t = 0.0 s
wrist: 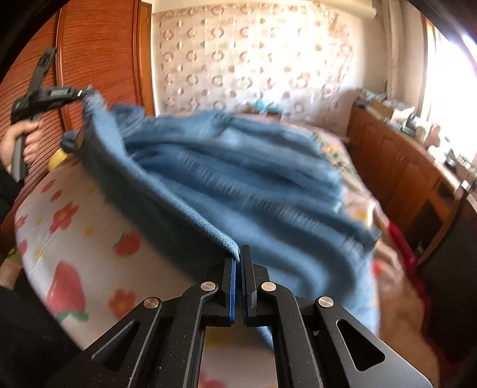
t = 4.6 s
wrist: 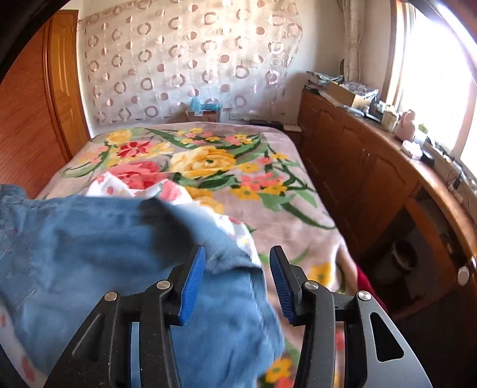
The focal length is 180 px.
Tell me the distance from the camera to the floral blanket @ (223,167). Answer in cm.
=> 75.4 centimetres
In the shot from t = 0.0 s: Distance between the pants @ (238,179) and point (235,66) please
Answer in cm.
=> 197.5 centimetres
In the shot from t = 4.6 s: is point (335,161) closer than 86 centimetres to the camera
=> No
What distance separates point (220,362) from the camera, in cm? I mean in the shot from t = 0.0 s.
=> 9.6 centimetres
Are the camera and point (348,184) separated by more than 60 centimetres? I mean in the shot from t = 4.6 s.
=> Yes
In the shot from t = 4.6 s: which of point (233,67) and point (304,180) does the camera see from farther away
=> Point (233,67)
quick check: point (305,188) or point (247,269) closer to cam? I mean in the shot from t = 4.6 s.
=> Point (247,269)
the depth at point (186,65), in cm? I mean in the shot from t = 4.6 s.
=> 131.2 centimetres
